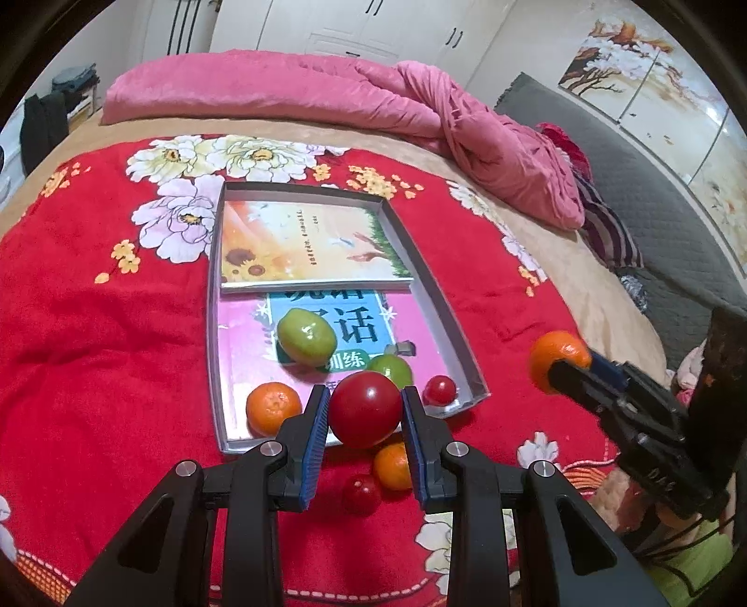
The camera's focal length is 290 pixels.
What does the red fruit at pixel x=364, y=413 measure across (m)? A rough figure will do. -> ~0.03 m
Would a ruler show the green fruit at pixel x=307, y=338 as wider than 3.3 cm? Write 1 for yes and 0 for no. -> 1
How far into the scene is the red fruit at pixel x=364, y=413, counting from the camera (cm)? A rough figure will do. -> ~10 cm
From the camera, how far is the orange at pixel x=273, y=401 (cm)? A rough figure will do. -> ~17 cm
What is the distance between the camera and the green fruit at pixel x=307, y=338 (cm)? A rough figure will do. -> ~21 cm
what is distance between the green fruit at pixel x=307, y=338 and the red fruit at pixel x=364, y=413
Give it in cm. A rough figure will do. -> ~12 cm
